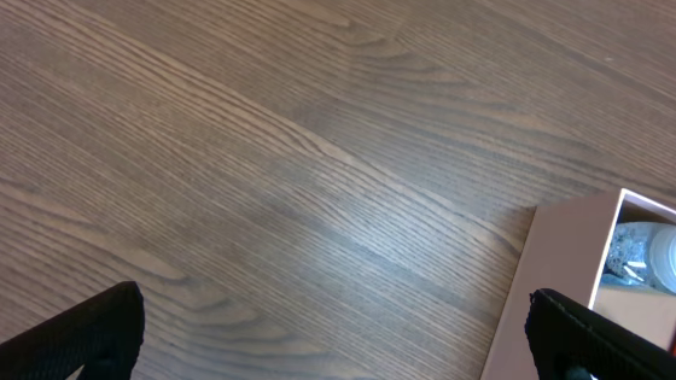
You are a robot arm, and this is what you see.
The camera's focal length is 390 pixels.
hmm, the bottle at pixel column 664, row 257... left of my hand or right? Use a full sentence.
Aligning the TCP with the bottle at pixel column 664, row 257 requires a shift to the right.
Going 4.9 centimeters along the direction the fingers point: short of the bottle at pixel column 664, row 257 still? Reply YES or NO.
YES
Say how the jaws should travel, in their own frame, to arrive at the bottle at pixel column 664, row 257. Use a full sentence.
In the gripper's own frame, the offset from the fingertips to the bottle at pixel column 664, row 257 is 20.2 centimeters to the right, 8.6 centimeters down and 12.1 centimeters forward.
